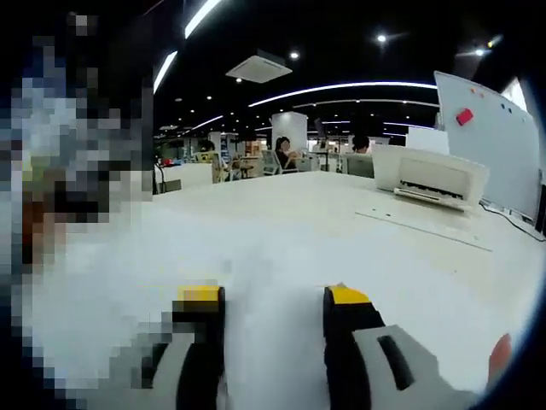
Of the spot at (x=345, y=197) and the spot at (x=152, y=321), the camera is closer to the spot at (x=152, y=321).
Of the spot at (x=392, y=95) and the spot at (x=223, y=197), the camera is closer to the spot at (x=223, y=197).
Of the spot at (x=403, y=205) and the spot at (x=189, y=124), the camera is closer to the spot at (x=403, y=205).
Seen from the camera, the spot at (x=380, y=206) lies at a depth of 32.9 cm.
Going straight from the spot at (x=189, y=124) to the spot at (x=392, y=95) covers 582.8 cm.
